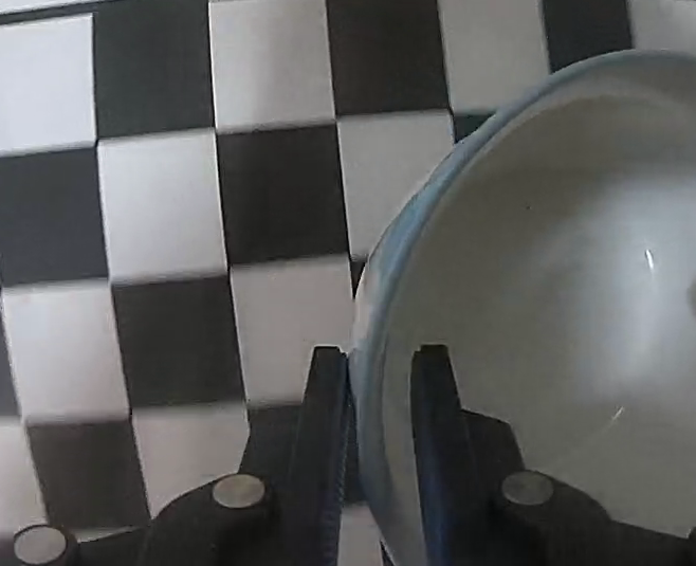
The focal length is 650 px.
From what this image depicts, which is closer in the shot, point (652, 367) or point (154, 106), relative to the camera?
point (652, 367)

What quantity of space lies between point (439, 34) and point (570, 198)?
101 millimetres

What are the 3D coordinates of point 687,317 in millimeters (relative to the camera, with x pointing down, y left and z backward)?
(11, -87, -151)

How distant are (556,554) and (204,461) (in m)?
0.175

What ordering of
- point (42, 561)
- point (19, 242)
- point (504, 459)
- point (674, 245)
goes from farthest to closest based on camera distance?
1. point (19, 242)
2. point (674, 245)
3. point (504, 459)
4. point (42, 561)

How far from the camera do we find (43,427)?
211 mm

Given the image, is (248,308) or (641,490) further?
(248,308)

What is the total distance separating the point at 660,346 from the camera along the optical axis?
154 millimetres

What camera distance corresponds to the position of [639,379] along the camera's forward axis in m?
0.157

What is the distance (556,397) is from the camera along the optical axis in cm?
15.9

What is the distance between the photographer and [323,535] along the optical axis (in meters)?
0.077

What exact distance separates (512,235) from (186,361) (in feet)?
0.403

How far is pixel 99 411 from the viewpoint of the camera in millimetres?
214

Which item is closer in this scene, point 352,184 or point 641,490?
point 641,490

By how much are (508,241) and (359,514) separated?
13.6 centimetres

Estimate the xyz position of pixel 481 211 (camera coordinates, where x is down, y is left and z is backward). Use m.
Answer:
(-0.016, -0.030, -0.144)

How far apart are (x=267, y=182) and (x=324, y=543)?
0.505 ft

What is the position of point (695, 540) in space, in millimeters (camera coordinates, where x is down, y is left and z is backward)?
(32, -40, -64)

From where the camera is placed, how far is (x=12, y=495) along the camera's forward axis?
0.212m

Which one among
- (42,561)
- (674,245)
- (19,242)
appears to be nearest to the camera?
(42,561)

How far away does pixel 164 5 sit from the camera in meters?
0.199

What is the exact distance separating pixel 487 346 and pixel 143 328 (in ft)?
0.389

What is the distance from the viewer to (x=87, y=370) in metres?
0.211
